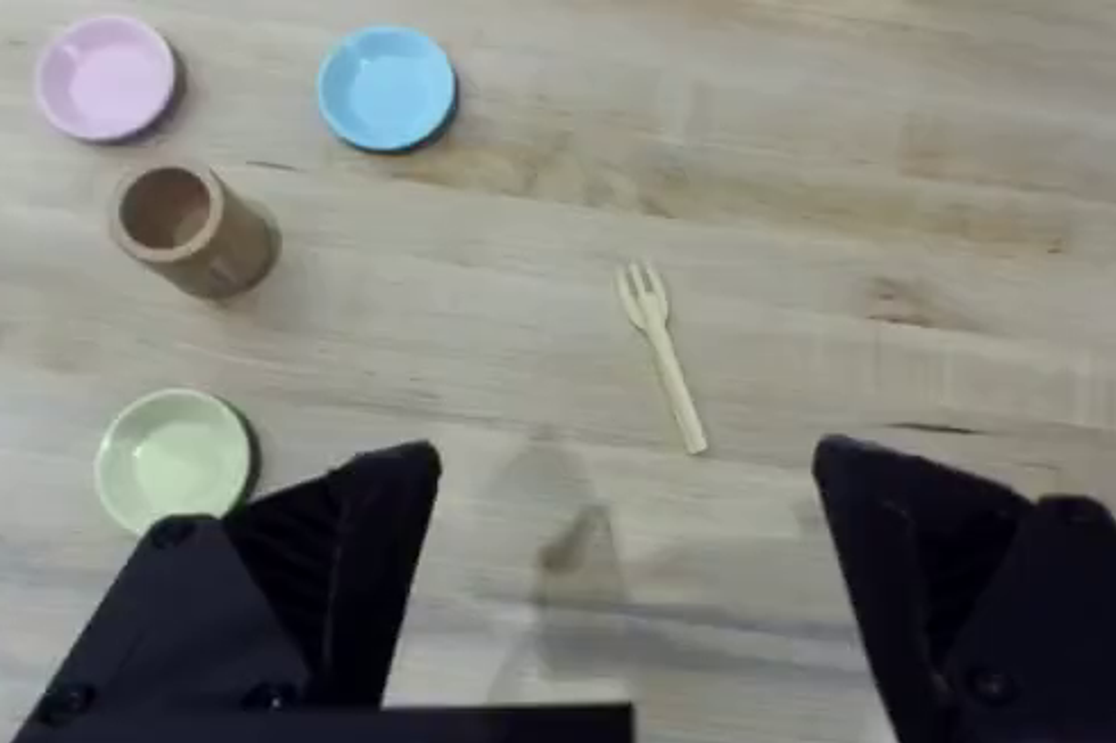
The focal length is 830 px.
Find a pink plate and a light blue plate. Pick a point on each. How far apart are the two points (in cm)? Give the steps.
Pink plate: pixel (105, 74), depth ≈ 48.6 cm
Light blue plate: pixel (386, 85), depth ≈ 49.0 cm
Gap in the image plane ≈ 16.3 cm
Depth gap = 49.0 − 48.6 = 0.4 cm
Distance = √(gap in the image plane² + depth gap²) = √(16.3² + 0.4²) = 16.3 cm
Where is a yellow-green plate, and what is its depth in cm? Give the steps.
Position in the image: (171, 456)
Edge pixels: (94, 477), (253, 436)
Size in pixels = √((253 − 94)² + (477 − 436)²) = 164 px
Actual size ≈ 8.4 cm
Distance from the camera = focal length × actual size ÷ size in pixels = 830 × 8.4 ÷ 164 = 42.5 cm
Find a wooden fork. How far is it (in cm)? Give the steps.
Position in the image: (659, 354)
Edge pixels: (630, 260), (706, 451)
Size in pixels = √((706 − 630)² + (451 − 260)²) = 206 px
Actual size ≈ 11.6 cm
Distance from the camera = focal length × actual size ÷ size in pixels = 830 × 11.6 ÷ 206 = 46.7 cm
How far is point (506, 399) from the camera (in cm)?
45.9
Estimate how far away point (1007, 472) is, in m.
0.460
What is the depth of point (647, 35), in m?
0.506
